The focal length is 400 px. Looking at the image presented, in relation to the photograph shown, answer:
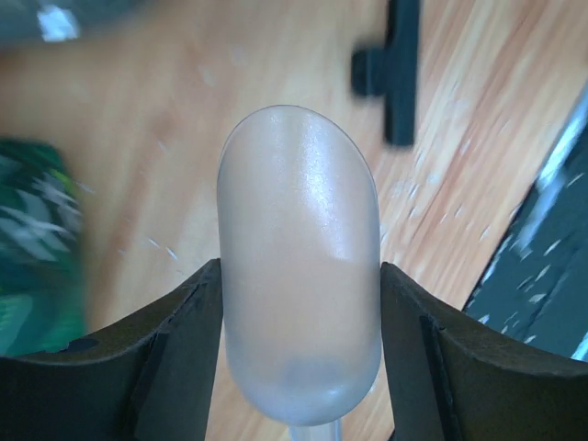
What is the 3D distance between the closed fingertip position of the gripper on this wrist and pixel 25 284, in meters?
0.121

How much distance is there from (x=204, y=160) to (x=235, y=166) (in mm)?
142

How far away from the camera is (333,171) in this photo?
0.429 feet

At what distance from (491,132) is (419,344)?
0.234m

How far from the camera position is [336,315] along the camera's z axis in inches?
5.16

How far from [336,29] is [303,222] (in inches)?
6.99

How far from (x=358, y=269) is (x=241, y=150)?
5.7 cm

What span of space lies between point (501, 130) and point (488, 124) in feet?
0.037

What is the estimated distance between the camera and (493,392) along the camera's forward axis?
0.061 m

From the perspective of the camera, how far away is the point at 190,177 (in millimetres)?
272

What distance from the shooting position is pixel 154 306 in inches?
3.97

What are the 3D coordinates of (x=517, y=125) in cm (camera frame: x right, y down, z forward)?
(16.3, -6.9, 28.3)

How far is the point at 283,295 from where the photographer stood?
0.429 ft

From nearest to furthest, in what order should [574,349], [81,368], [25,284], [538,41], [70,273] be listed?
[81,368], [25,284], [70,273], [538,41], [574,349]

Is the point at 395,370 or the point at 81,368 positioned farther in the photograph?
the point at 395,370

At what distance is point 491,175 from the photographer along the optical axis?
11.49 inches

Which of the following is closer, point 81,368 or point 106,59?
point 81,368

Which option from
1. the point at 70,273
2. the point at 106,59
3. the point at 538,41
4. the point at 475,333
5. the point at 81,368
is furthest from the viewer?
the point at 538,41

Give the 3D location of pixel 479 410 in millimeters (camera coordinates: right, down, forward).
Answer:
(32, 32, 66)

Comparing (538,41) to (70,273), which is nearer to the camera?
(70,273)

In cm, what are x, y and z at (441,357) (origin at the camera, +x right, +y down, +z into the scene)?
(3.2, 3.0, 8.5)

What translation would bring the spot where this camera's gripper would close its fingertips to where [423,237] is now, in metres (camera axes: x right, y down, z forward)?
(0.095, -0.006, 0.151)

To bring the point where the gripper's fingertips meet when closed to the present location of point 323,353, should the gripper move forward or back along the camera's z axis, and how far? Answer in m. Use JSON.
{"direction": "back", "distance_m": 0.018}

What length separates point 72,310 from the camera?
20.5cm

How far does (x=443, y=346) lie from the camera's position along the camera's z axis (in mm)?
84

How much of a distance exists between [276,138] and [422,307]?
6.9cm

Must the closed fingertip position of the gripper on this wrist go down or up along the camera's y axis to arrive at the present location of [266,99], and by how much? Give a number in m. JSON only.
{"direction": "up", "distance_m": 0.098}
